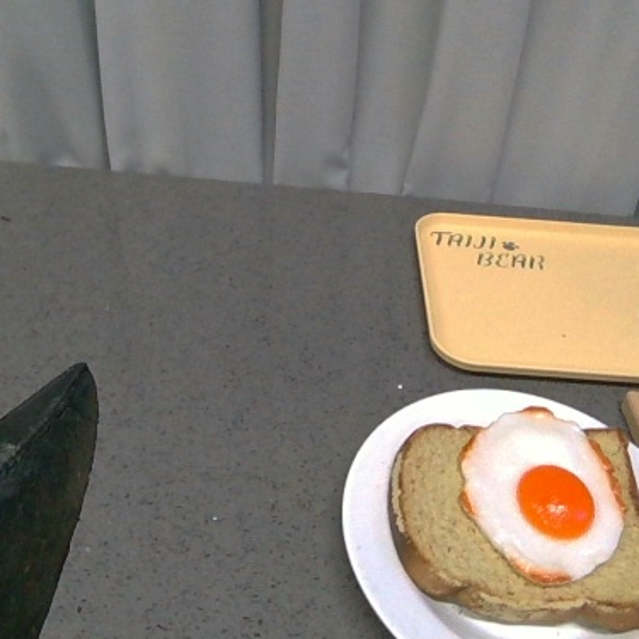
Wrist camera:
Input: how much do i slide the jaws over and up or down so they're lined up on the plate at column 435, row 629
Answer in a sentence.
Output: That's 0.048 m to the right and 0.247 m down.
Input: Looking down the gripper's axis, how far ahead of the tips is the plate at column 435, row 629? Tell me briefly.
Output: Close to 0.114 m.
